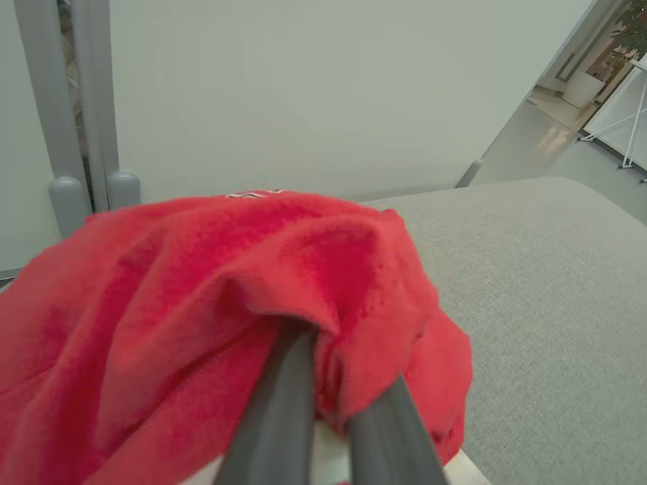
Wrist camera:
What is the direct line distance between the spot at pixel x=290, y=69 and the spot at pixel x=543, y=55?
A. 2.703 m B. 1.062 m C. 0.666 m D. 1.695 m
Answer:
C.
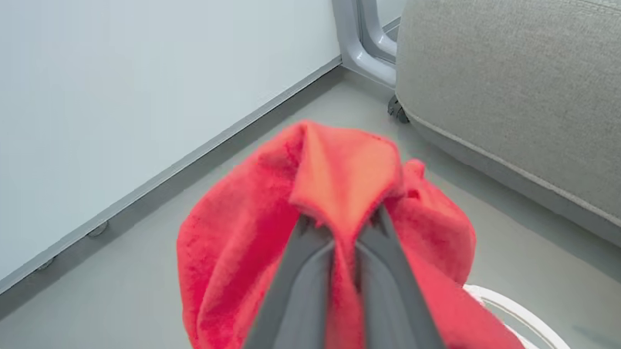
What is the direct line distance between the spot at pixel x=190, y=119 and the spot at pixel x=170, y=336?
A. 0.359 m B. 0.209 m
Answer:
A.
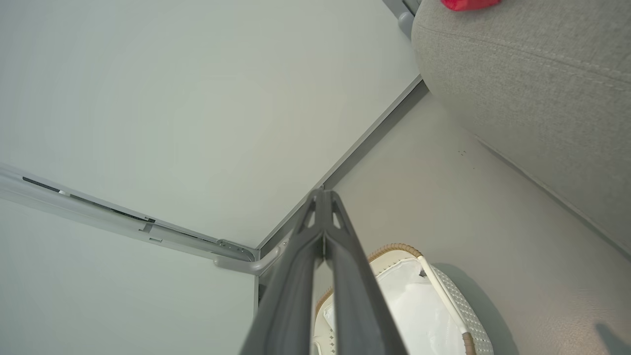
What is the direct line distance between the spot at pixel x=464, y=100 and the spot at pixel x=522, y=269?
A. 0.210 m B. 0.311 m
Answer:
B.
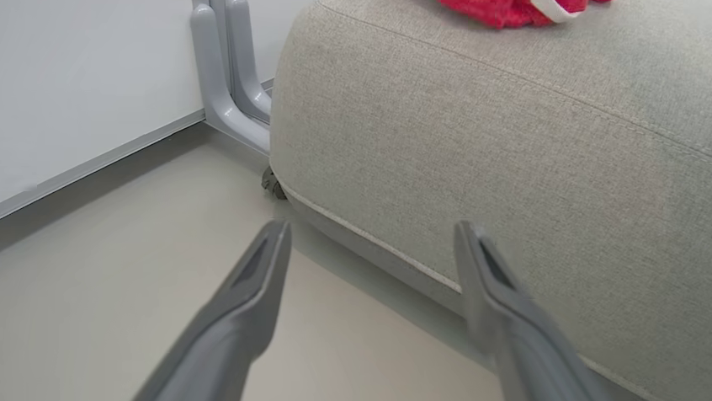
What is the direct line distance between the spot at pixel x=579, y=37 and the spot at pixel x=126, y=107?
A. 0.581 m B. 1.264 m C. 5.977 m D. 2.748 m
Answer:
A.
